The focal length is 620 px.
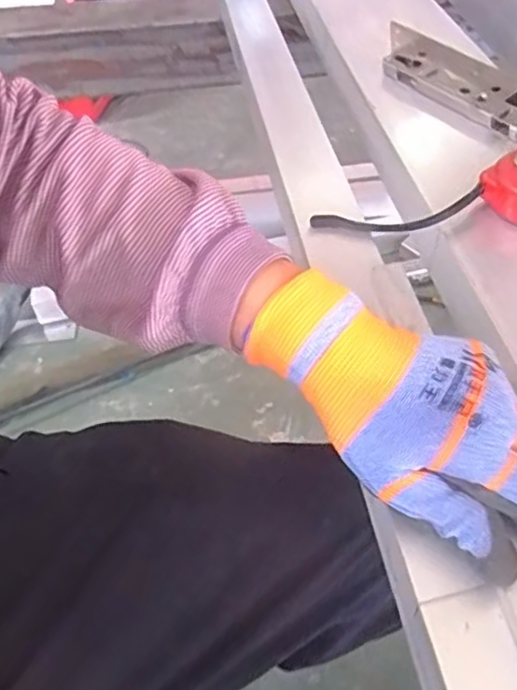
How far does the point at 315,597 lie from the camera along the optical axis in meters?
0.406

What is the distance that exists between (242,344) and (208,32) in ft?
2.292

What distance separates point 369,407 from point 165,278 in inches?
4.58

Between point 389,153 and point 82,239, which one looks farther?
point 389,153

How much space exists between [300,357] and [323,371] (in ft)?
0.043

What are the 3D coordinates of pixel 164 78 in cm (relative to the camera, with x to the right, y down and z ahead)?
(-13.6, -39.4, 91.7)

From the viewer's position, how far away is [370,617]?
44.4 cm

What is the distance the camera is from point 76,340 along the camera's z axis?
111.8 cm

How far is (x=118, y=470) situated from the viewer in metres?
0.431

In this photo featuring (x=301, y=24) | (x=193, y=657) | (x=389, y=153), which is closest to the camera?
(x=193, y=657)

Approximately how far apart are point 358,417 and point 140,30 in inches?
29.88

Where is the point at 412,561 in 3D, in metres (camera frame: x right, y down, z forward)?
(0.070, 0.098, 0.283)

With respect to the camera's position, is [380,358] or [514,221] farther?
[514,221]

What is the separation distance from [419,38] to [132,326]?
45.9 cm

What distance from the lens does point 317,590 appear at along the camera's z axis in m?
0.406

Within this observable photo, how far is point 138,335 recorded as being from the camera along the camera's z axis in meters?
0.326

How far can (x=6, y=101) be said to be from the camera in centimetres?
31.9

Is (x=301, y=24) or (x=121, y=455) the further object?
(x=301, y=24)

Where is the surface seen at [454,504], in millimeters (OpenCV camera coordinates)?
(85, 68, 265)

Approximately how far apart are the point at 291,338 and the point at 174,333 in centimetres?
6.8

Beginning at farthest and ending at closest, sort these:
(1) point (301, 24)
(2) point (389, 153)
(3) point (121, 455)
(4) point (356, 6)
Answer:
(1) point (301, 24)
(4) point (356, 6)
(2) point (389, 153)
(3) point (121, 455)

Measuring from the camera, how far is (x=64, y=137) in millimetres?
330

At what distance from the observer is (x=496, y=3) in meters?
0.698
